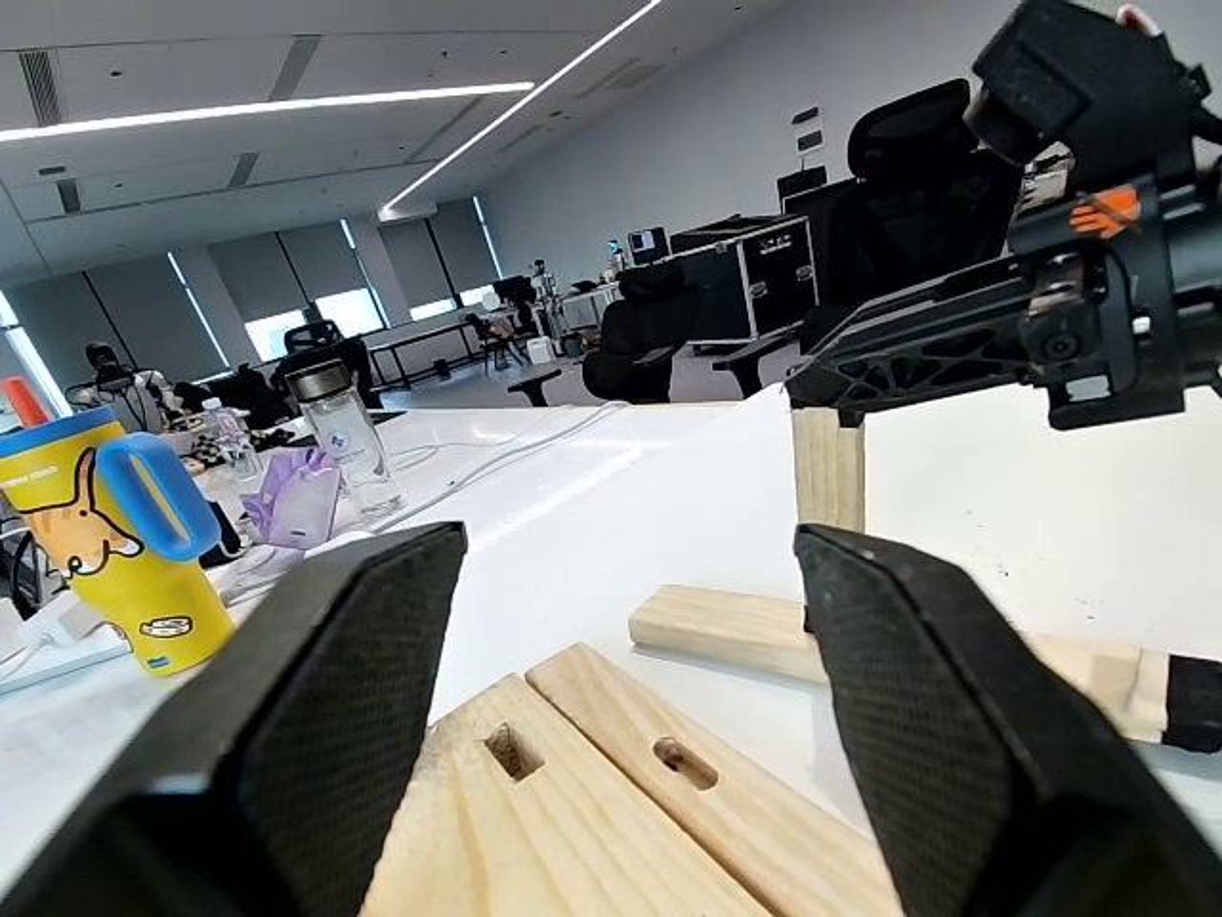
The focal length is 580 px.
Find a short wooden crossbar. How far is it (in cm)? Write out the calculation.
Location: (829, 470)
Edges: (795, 469), (863, 469)
Apparent size = 863 - 795 = 68 px
Actual size ~ 2.2 cm
Distance from the camera = focal length * actual size / apparent size = 580 * 2.2 / 68 = 18.8 cm
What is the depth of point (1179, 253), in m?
0.129
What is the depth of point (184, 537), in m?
0.432
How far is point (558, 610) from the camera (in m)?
0.382
